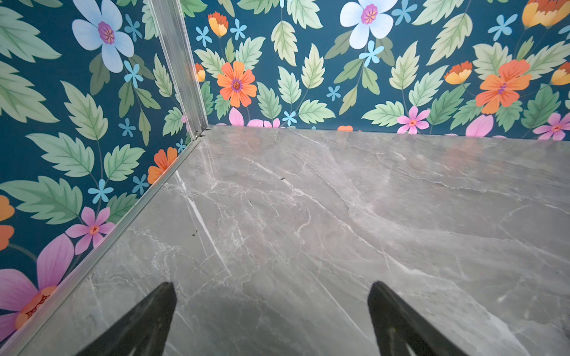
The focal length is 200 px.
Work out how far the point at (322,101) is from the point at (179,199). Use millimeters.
Roughly 329 millimeters

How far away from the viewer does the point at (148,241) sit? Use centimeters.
Roughly 23.6 centimeters

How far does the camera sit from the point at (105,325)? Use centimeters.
Roughly 17.4 centimeters

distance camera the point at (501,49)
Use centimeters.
Roughly 32.8 centimeters

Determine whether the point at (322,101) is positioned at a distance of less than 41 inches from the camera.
Yep

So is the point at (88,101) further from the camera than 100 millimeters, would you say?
Yep

